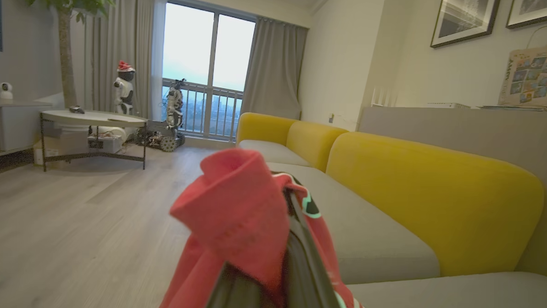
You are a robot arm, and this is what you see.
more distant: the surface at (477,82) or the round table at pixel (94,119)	the round table at pixel (94,119)
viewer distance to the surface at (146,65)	3.20 m
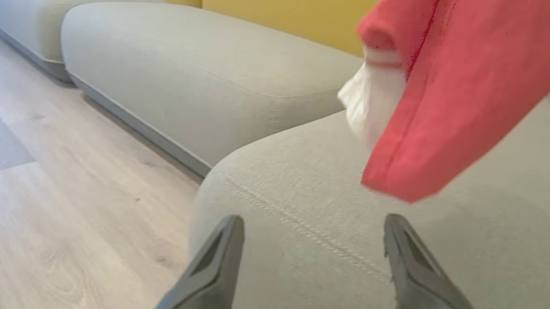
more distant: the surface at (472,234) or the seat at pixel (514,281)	the surface at (472,234)
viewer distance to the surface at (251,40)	1.09 m
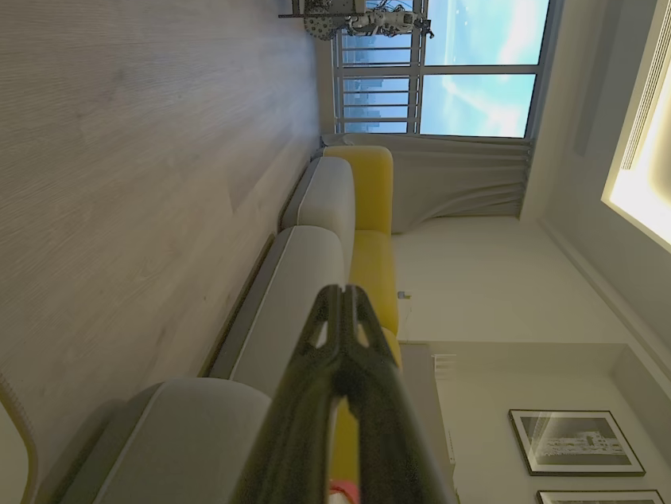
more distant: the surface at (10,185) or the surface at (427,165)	the surface at (427,165)
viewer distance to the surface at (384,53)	3.61 m
